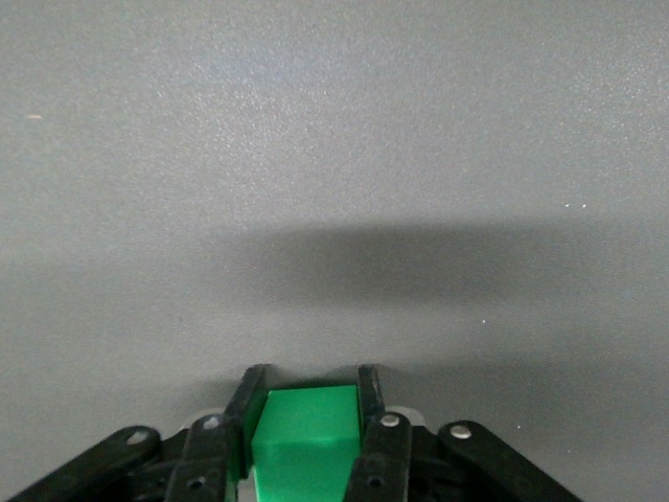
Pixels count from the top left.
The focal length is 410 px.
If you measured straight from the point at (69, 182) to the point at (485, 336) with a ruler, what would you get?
16.1cm.
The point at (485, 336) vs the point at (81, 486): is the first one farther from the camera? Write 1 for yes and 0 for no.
1
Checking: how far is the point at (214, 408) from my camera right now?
15.0cm.
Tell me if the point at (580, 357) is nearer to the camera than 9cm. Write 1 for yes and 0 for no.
0
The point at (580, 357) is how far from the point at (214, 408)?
13.8cm.
